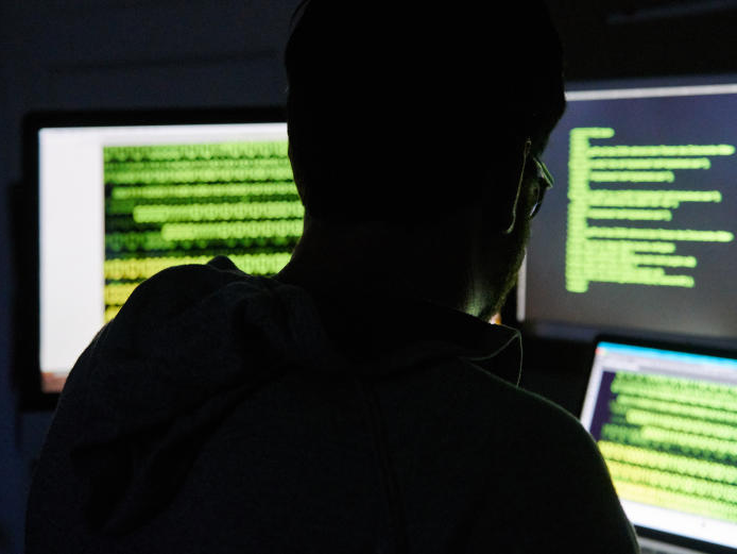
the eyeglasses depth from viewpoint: 82 centimeters
